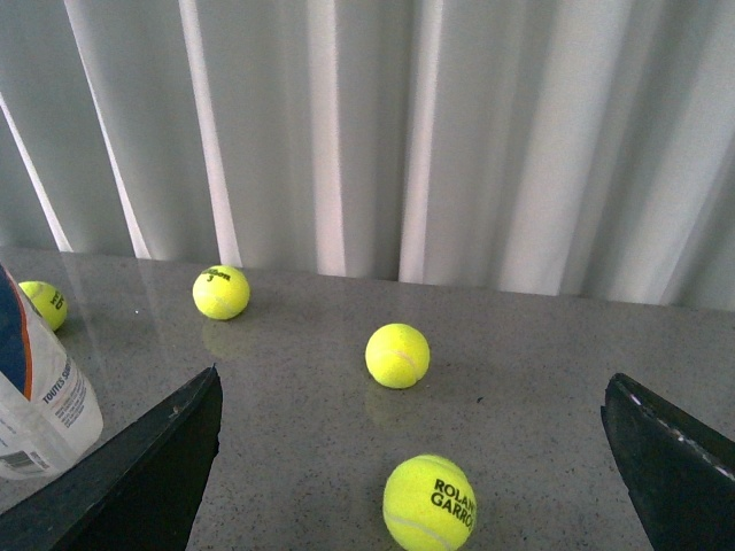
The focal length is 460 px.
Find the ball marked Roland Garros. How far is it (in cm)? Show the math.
Pixel: (428, 502)
Opposite edges: (383, 502), (476, 502)
Size in pixels = 476 - 383 = 93 px
Actual size ≈ 6.4 cm
Distance = focal length * actual size / size in pixels = 460 * 6.4 / 93 = 31.7 cm
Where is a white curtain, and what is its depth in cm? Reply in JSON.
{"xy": [459, 138], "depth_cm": 56.9}
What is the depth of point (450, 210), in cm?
62.2
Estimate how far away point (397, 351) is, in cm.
45.5
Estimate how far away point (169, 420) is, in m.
0.08
